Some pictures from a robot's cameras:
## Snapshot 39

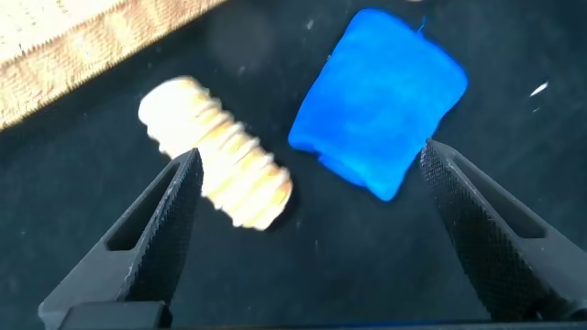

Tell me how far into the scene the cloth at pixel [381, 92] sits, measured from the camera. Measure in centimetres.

26.3 centimeters.

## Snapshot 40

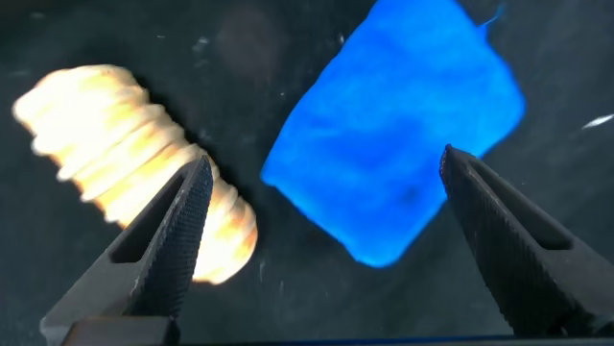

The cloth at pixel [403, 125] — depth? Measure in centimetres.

18.7 centimeters.

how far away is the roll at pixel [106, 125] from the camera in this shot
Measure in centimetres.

15.2 centimeters.

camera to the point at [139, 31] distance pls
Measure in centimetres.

17.3 centimeters.

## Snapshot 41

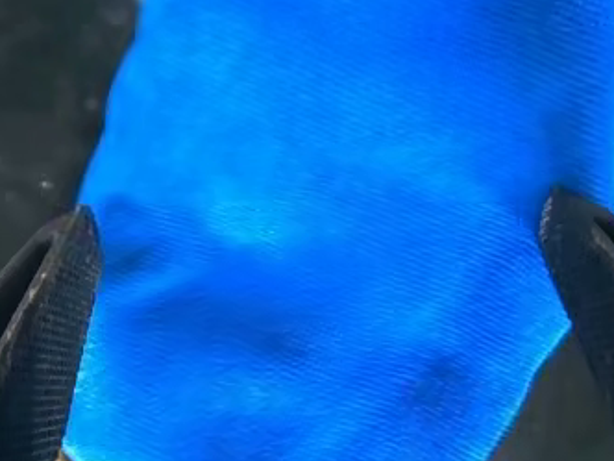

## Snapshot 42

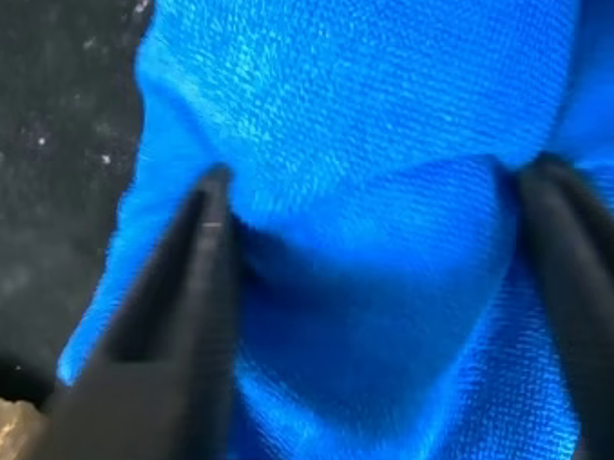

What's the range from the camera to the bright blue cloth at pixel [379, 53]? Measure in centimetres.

8.3 centimeters.

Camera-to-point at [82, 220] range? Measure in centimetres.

12.3 centimeters.

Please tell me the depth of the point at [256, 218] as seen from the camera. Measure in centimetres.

9.8 centimeters.

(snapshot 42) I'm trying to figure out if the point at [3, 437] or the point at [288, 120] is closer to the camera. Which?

The point at [288, 120].

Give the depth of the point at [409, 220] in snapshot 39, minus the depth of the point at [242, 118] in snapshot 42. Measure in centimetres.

19.4 centimeters.

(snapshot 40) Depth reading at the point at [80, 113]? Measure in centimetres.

14.9 centimeters.

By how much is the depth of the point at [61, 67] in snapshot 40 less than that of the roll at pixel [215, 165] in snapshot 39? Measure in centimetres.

6.6 centimeters.

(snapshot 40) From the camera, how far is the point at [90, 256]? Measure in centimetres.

19.7 centimeters.

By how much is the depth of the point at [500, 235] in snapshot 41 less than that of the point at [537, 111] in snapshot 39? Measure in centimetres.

19.4 centimeters.

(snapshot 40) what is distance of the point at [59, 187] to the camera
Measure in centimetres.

18.4 centimeters.

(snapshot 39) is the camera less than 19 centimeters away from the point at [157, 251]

Yes.

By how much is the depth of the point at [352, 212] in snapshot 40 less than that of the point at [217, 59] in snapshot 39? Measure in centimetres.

9.7 centimeters.

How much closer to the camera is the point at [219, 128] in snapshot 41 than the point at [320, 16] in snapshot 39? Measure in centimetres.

17.8 centimeters.

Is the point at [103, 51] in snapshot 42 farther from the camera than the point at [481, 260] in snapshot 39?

Yes.

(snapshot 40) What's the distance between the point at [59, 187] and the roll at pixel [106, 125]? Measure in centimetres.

6.7 centimeters.

